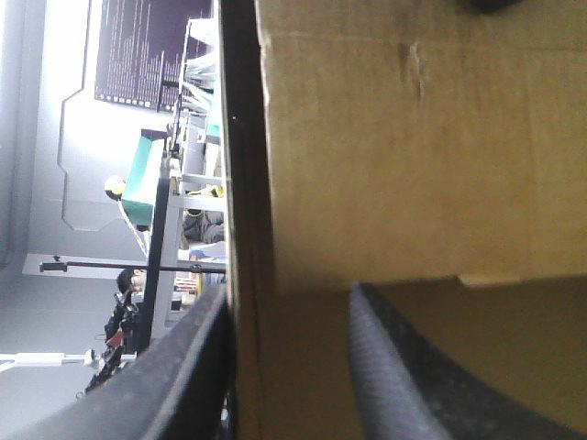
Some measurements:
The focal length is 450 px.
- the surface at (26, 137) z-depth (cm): 247
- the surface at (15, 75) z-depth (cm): 238
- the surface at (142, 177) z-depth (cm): 131
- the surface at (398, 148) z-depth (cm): 13
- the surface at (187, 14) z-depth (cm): 256
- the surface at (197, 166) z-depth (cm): 245
